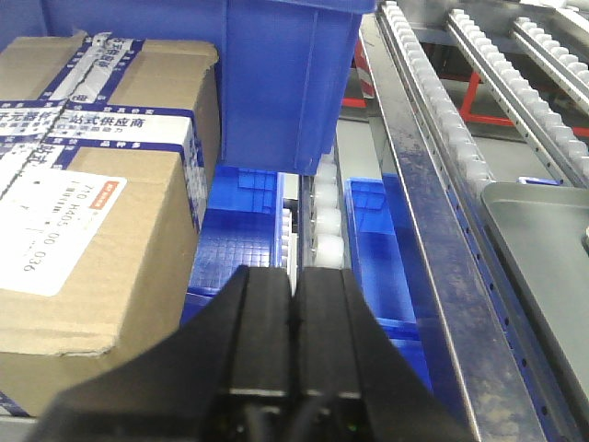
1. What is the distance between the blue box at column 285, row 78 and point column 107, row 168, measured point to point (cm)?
16.1 cm
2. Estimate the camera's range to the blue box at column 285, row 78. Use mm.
347 mm
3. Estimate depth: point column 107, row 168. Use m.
0.241 m
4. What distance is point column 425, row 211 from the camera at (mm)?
372 mm
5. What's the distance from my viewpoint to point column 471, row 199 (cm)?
43.2 cm
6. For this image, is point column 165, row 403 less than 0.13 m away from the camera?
yes
